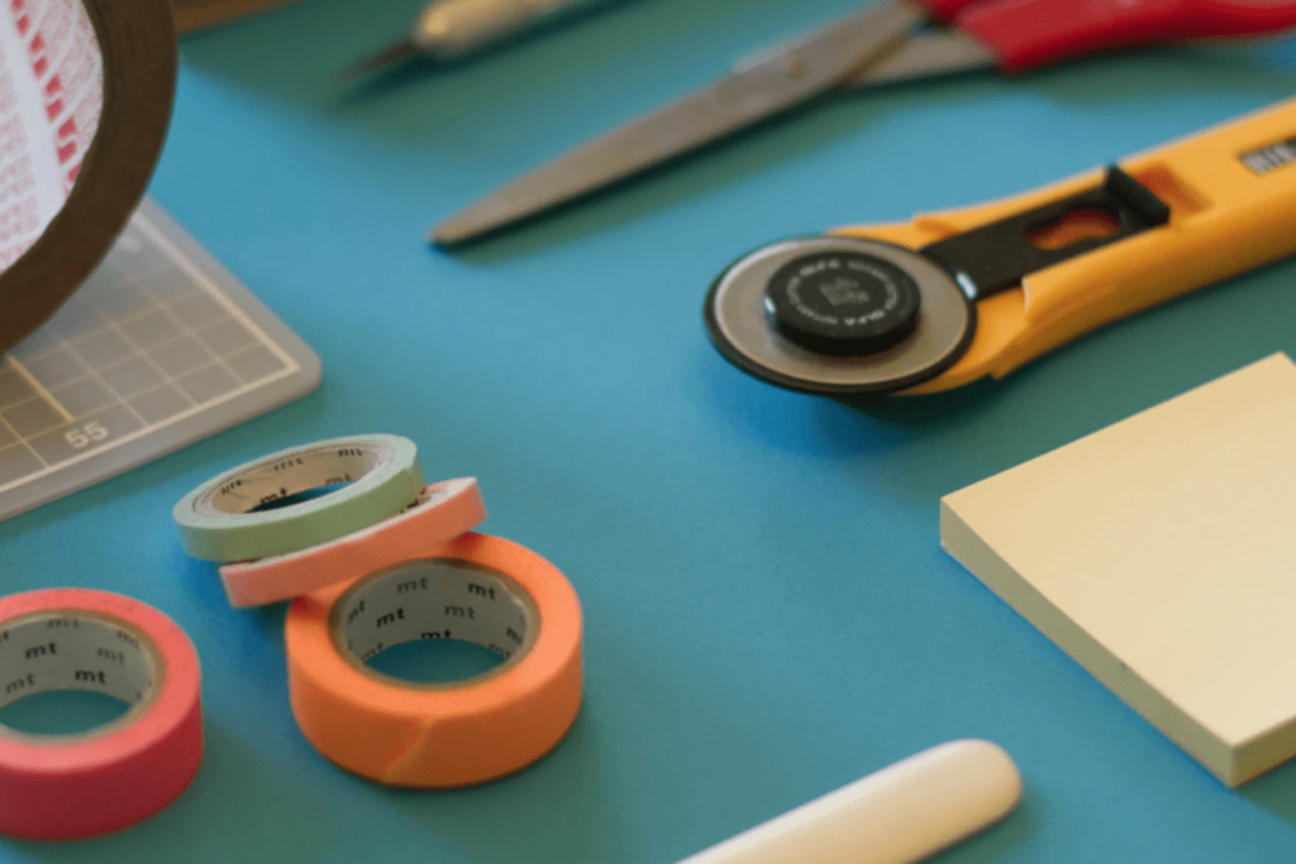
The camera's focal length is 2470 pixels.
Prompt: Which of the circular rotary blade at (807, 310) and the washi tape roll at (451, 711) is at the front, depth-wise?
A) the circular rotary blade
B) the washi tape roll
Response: B) the washi tape roll

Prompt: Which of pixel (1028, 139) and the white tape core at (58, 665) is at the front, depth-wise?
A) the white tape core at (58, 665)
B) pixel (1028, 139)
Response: A) the white tape core at (58, 665)

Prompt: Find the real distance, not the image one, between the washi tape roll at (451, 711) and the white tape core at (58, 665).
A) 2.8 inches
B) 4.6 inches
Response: A) 2.8 inches

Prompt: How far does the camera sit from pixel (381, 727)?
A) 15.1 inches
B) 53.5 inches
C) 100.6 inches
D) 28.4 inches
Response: A) 15.1 inches

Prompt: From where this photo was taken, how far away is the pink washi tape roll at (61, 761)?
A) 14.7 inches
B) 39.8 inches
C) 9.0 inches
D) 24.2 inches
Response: A) 14.7 inches

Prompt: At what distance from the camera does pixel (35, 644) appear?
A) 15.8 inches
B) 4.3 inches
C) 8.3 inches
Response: A) 15.8 inches

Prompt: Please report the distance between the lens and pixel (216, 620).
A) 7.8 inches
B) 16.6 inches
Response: B) 16.6 inches

